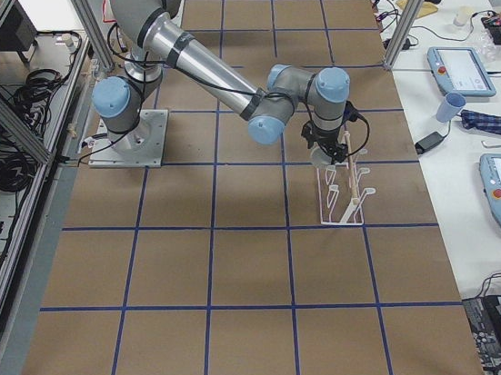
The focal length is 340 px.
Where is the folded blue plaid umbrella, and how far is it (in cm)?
(485, 122), 130.9 cm
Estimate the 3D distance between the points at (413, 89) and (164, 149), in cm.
108.3
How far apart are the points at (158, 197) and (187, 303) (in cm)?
36.1
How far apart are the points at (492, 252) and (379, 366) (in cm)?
56.3
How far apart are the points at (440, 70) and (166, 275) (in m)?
1.392
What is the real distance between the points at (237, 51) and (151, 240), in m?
0.899
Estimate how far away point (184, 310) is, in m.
0.940
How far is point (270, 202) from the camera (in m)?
1.105
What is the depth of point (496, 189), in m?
1.156
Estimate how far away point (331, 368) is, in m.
0.868
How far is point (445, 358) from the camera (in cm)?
87.6
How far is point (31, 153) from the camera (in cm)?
191.3
